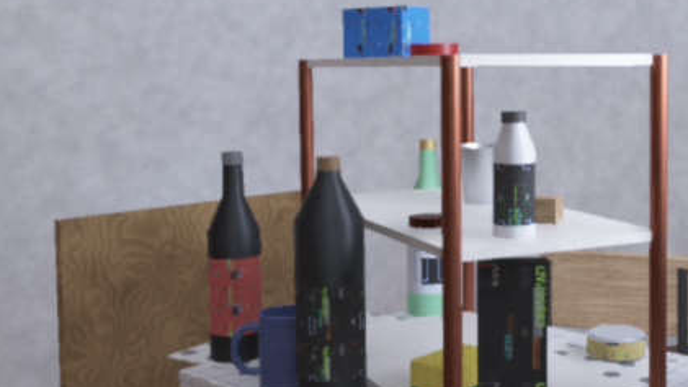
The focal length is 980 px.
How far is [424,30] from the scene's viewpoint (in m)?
1.42

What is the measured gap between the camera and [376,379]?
1.31m

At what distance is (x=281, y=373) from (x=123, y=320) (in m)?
0.54

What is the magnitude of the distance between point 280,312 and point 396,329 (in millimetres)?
261

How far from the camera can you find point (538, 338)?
113.6 cm

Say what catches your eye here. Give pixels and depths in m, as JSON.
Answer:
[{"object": "box", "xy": [512, 335], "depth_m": 1.142}, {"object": "bottle", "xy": [513, 178], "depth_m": 1.103}, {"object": "can", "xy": [616, 343], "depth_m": 1.356}]

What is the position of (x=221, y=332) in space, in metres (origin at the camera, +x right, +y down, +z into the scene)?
(-0.172, 0.197, 1.455)

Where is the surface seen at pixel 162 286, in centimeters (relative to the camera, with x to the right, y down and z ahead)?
(-31.4, 16.2, 179.7)

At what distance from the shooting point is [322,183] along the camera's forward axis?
4.002 feet

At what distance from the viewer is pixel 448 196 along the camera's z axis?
3.385 feet

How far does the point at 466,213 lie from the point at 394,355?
0.794ft

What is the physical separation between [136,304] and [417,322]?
50.4cm

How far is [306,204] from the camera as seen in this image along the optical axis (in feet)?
4.01

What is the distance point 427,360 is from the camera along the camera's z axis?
1.25 metres

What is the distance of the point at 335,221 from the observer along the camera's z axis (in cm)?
120.2
